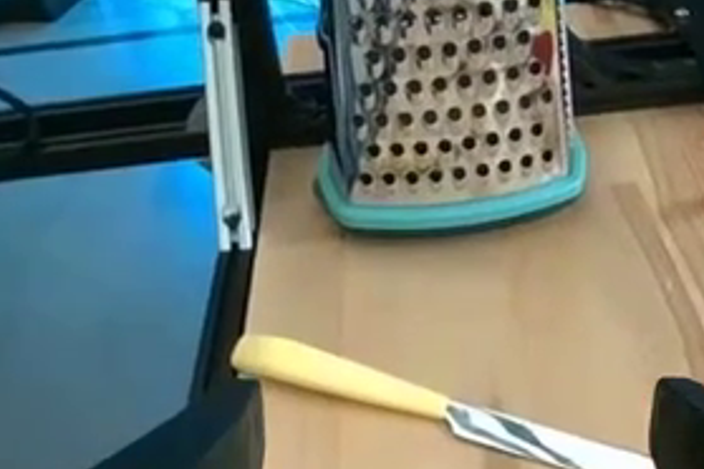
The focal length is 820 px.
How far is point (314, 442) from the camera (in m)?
0.364
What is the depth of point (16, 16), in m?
3.202
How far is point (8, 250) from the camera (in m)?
2.012
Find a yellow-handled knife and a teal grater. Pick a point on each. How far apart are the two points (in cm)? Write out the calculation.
Yellow-handled knife: at (435, 412), depth: about 36.6 cm
Teal grater: at (445, 31), depth: about 39.8 cm
Difference in the image plane: about 18.0 cm
Depth difference = 39.8 - 36.6 = 3.2 cm
Total distance = sqrt(difference in the image plane^2 + depth difference^2) = sqrt(18.0^2 + 3.2^2) = 18.3 cm
